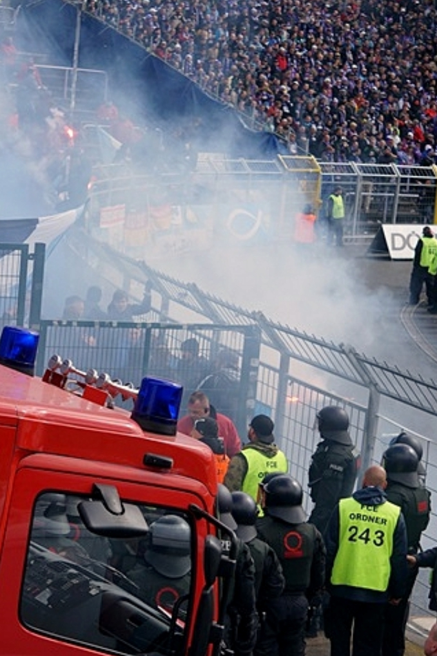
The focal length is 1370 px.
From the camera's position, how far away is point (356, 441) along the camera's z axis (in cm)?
980

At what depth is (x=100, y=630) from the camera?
4795mm

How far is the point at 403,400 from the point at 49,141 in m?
15.4

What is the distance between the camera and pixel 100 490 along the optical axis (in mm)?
4659

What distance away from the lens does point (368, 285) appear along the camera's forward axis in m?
24.7

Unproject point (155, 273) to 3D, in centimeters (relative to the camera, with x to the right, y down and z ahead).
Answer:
(-55, -48, 1191)

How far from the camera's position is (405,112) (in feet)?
112

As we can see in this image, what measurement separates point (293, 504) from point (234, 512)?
1.93ft

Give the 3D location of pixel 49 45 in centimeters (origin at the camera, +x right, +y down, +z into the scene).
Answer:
(-398, -668, 3229)

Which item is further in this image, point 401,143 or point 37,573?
point 401,143

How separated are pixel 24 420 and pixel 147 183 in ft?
53.5

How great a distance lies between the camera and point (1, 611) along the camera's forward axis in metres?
4.56

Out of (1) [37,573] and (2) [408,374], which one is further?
(2) [408,374]

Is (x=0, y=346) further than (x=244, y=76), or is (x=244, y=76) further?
(x=244, y=76)

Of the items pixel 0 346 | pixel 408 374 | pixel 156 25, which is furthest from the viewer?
pixel 156 25

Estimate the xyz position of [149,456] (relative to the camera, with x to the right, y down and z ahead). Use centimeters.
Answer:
(-24, 46, 487)

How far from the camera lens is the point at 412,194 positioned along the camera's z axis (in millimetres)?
29173

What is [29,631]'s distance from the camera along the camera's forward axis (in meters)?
4.62

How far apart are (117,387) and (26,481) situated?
150 cm

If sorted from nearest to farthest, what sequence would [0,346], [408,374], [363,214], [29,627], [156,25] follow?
[29,627]
[0,346]
[408,374]
[363,214]
[156,25]

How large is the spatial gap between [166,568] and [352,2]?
37.4 metres

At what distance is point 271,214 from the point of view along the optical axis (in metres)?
25.0

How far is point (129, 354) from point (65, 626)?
19.7 feet
